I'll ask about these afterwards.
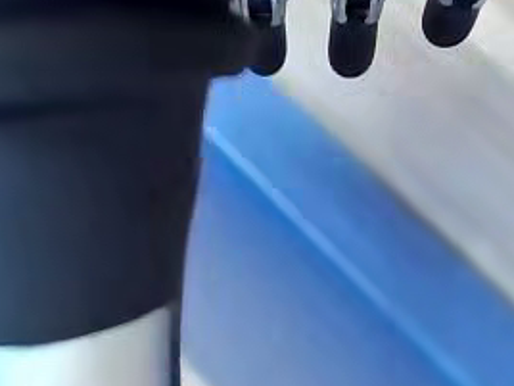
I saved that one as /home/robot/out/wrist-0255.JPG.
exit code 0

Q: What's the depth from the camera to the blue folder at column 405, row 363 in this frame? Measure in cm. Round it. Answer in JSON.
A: {"answer_cm": 13}
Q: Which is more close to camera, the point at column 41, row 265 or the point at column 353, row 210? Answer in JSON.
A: {"answer": "point at column 41, row 265"}
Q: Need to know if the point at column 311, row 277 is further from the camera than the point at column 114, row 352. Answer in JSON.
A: {"answer": true}
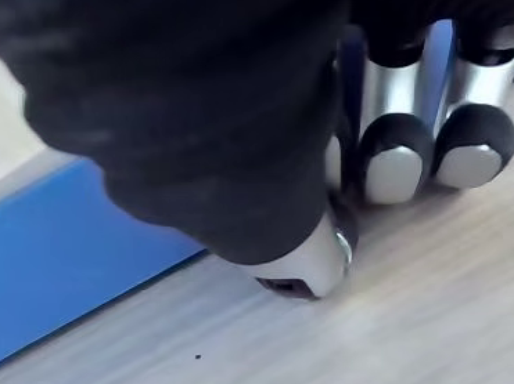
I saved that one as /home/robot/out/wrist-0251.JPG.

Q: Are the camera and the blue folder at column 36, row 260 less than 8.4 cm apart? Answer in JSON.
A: {"answer": false}
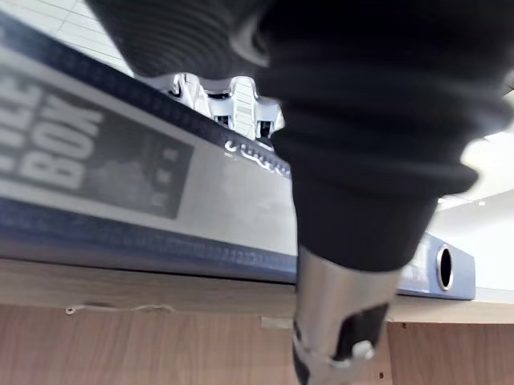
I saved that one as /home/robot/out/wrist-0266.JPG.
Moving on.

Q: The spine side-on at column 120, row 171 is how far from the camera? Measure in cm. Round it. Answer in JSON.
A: {"answer_cm": 7}
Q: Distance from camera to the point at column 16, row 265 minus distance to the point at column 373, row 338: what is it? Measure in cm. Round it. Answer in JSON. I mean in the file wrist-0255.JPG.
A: {"answer_cm": -8}
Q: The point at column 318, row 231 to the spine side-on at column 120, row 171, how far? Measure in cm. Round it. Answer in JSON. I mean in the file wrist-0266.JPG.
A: {"answer_cm": 6}
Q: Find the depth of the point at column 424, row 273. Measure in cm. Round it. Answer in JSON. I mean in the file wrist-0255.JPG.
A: {"answer_cm": 15}
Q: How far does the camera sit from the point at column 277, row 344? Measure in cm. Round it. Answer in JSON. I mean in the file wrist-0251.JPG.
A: {"answer_cm": 10}
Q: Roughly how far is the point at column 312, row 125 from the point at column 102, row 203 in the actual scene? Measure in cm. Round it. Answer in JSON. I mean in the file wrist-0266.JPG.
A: {"answer_cm": 6}
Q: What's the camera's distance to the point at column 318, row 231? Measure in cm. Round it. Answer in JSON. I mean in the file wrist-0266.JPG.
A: {"answer_cm": 6}
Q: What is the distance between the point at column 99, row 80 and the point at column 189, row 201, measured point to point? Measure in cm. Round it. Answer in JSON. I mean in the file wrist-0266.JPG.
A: {"answer_cm": 4}
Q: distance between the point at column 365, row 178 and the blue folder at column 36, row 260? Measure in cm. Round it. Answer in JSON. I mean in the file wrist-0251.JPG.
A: {"answer_cm": 10}
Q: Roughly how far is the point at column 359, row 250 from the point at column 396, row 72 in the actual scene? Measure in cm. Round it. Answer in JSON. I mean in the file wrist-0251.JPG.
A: {"answer_cm": 5}
